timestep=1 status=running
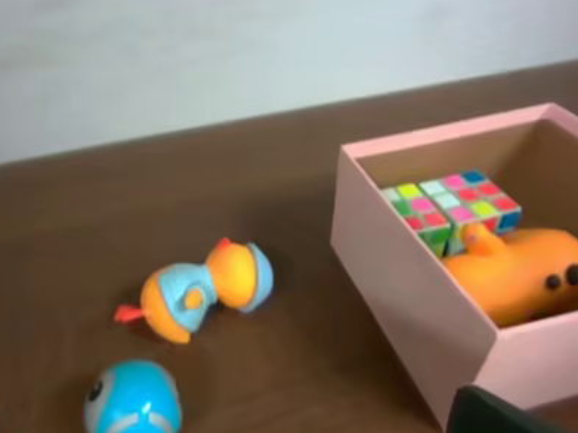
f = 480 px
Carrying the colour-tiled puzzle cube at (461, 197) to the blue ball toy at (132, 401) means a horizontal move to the left in the frame.
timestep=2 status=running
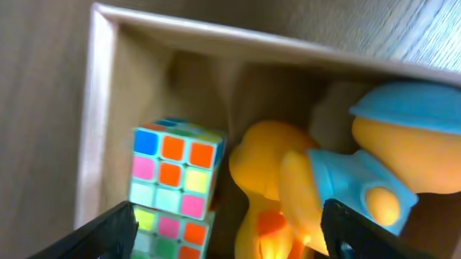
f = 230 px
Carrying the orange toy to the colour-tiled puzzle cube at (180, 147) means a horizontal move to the left in the frame.
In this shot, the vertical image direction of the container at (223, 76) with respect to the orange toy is up.
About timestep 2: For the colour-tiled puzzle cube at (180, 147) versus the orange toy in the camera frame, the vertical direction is up.
